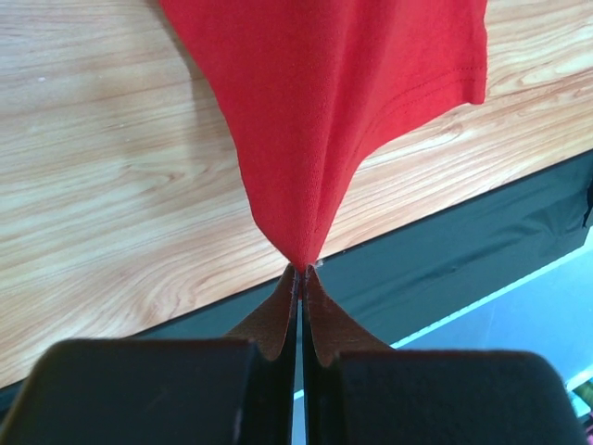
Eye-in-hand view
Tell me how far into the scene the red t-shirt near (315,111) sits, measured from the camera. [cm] about 12.5 centimeters
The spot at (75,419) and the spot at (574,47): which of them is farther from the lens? the spot at (574,47)
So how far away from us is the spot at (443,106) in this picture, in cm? about 19.7 centimeters
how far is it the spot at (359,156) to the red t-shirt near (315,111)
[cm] about 6.5 centimeters
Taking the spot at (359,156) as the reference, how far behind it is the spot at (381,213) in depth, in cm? about 3.8 centimeters
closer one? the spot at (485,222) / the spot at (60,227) the spot at (60,227)
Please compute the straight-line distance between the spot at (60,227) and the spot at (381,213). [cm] about 16.6 centimeters
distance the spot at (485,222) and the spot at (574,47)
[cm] about 12.2 centimeters
